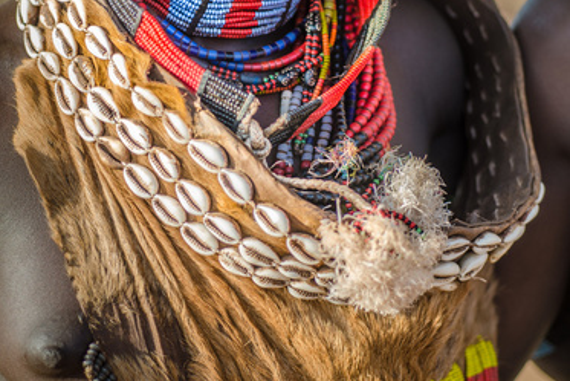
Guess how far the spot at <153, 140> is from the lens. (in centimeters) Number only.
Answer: 70.5
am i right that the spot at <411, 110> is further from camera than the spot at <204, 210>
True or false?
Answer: True.
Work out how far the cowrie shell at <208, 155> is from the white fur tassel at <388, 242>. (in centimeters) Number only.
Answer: 11.1
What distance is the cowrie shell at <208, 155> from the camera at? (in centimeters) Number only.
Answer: 68.6
